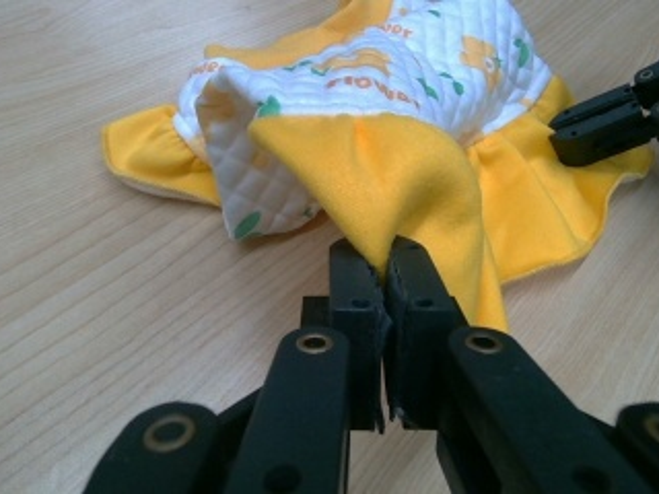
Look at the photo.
Okay, the spot at x=497, y=264 versus the spot at x=386, y=217: which one's closer to the camera? Reply in plain English. Answer: Looking at the spot at x=497, y=264 and the spot at x=386, y=217, the camera sits closer to the spot at x=386, y=217.
Tell me the distance between the camera and the spot at x=268, y=40. Reply in plain English. Answer: The spot at x=268, y=40 lies at roughly 11 inches from the camera.
Find the real distance, not the image one, between the spot at x=1, y=157 and the spot at x=497, y=264. Reply in plain English. Answer: The distance of the spot at x=1, y=157 from the spot at x=497, y=264 is about 9 inches.
Looking at this photo, what's the depth of the spot at x=54, y=223? Reply in plain English. Answer: The spot at x=54, y=223 has a depth from the camera of 7 inches.
How far does the camera sit from the spot at x=50, y=196? Reply in plain English. Answer: The depth of the spot at x=50, y=196 is 8 inches.
How far away does the spot at x=260, y=313 sit from the point where this was shot? Reply in plain English. Answer: Relative to the camera, the spot at x=260, y=313 sits at a depth of 7 inches.
The spot at x=54, y=223 is how far from the spot at x=268, y=40? Reply in plain English. Answer: The actual distance between the spot at x=268, y=40 and the spot at x=54, y=223 is close to 6 inches.
Can you tell how far the spot at x=1, y=157 is from the camera? Reply in plain English. Answer: The depth of the spot at x=1, y=157 is 8 inches.
